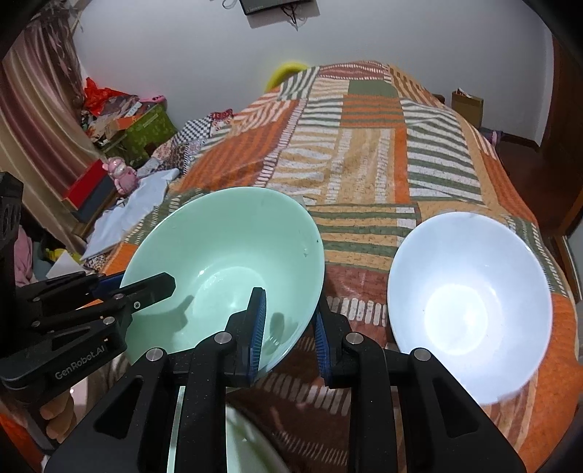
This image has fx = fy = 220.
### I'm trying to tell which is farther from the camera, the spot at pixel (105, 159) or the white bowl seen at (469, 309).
spot at pixel (105, 159)

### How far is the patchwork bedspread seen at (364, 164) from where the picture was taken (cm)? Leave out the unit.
29.0

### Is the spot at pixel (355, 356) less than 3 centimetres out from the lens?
No

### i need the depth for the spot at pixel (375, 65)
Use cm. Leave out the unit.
46.3

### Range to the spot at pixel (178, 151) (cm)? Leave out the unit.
87.7

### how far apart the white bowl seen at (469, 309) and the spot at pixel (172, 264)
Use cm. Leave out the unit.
25.1

